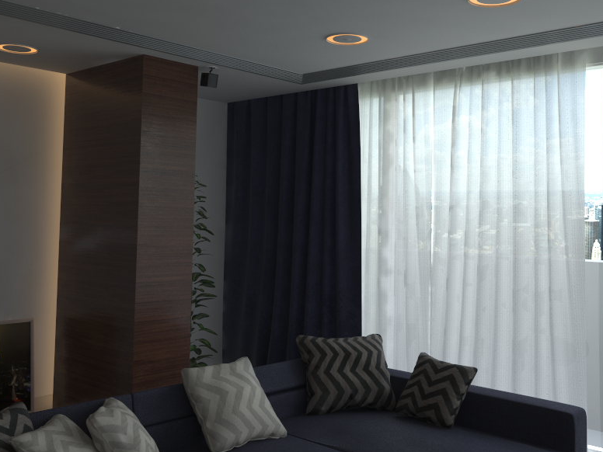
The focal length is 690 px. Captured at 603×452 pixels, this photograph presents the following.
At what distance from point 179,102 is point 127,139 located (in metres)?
0.44

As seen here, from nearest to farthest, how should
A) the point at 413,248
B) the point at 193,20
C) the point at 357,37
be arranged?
the point at 193,20 → the point at 357,37 → the point at 413,248

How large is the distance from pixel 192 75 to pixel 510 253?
251 cm

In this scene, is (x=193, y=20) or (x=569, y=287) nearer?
(x=193, y=20)

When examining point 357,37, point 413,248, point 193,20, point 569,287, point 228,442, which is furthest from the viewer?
point 413,248

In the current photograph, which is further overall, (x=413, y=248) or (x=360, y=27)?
(x=413, y=248)

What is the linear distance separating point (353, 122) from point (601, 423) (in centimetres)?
273

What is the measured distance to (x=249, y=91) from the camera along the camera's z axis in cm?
576

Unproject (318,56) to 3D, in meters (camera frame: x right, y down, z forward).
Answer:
(0.11, -1.12, 4.45)

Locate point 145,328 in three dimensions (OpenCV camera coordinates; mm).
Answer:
(-1026, 670, 4597)

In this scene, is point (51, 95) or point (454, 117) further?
point (51, 95)

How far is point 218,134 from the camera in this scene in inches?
249

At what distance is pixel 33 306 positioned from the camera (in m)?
5.24

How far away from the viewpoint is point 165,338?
4711mm

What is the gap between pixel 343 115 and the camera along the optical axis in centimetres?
546

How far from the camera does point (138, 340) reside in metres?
4.56

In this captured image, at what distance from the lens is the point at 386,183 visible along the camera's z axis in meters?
5.23

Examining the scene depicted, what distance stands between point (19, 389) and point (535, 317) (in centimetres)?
368

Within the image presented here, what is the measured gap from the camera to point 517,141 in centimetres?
446

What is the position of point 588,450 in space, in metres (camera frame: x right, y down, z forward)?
(1.77, 1.38, 4.28)

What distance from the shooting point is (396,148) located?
203 inches

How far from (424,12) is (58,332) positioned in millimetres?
3553

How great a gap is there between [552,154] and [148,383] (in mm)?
3016
